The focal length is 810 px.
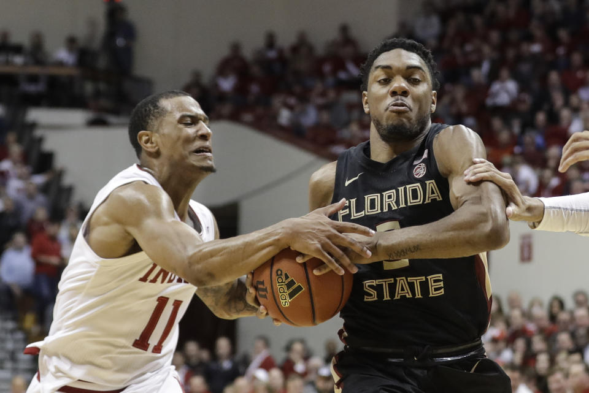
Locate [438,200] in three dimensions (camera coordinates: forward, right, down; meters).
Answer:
(3.69, 0.66, 0.02)

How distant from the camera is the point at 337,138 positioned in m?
14.7

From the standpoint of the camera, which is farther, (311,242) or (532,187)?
(532,187)

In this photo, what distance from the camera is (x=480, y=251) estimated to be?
3436 mm

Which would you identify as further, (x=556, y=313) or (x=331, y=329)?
(x=331, y=329)

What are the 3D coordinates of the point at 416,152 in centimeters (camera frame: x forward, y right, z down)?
(385, 58, -21)

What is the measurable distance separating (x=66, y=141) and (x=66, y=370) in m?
12.8

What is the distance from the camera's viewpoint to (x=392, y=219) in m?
3.74

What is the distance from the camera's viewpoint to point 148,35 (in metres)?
20.0

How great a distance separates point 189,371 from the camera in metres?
11.6

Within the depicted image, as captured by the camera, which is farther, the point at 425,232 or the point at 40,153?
the point at 40,153

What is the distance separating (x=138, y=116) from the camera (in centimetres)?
448

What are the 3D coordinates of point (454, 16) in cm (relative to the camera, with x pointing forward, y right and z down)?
(1730, 343, -384)

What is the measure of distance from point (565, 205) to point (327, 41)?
15826mm

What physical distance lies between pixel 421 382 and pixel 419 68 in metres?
1.48

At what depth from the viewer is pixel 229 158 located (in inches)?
606

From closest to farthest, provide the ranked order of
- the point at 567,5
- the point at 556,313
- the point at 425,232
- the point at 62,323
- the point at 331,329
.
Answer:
the point at 425,232 → the point at 62,323 → the point at 556,313 → the point at 331,329 → the point at 567,5

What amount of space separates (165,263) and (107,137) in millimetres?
12736

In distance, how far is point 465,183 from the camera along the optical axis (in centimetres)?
354

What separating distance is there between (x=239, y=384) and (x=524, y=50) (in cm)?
846

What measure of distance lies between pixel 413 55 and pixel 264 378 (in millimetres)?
7243

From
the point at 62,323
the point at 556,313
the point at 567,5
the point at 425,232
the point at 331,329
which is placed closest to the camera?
the point at 425,232

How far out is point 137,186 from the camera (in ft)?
13.1
